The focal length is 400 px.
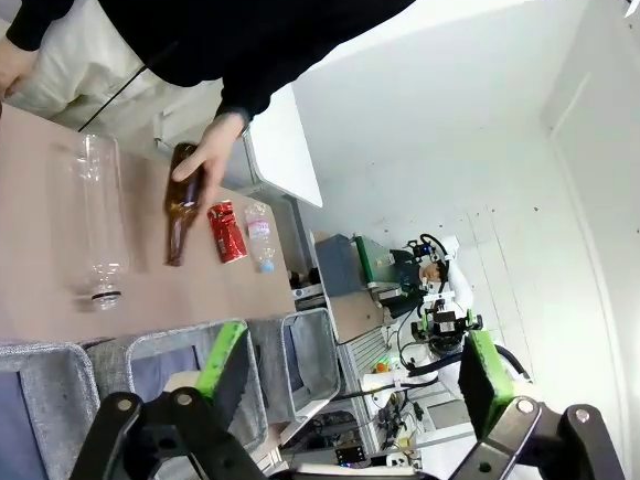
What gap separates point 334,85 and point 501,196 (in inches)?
78.65

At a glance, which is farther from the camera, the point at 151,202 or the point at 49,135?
the point at 151,202

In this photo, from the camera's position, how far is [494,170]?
347.9 centimetres

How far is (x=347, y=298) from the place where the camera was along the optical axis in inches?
86.92

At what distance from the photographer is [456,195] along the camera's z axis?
360.3cm

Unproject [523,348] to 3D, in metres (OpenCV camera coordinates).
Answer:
(1.898, 1.018, 3.325)

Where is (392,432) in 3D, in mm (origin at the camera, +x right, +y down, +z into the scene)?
(402, 1083, 2058)

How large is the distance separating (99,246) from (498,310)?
3.594m

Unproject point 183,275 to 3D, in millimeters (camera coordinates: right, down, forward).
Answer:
(-244, 63, 689)

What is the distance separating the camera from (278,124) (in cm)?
147.4

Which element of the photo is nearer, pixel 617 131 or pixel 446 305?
pixel 446 305

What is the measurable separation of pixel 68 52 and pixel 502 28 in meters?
2.359

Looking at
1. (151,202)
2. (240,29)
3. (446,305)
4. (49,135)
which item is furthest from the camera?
(446,305)

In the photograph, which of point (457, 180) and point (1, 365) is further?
point (457, 180)

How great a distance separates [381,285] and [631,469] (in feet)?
10.991

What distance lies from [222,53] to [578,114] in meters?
3.104

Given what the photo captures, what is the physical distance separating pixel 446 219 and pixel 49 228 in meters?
3.565

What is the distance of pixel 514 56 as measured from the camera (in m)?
2.317

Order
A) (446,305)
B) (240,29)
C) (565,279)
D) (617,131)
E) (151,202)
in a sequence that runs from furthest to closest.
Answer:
(565,279) > (617,131) > (446,305) > (151,202) > (240,29)

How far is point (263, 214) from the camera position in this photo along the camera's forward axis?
3.516 feet

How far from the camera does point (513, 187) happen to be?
3.426 metres

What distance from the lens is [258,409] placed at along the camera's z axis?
62.9 centimetres

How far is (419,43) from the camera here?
6.993ft
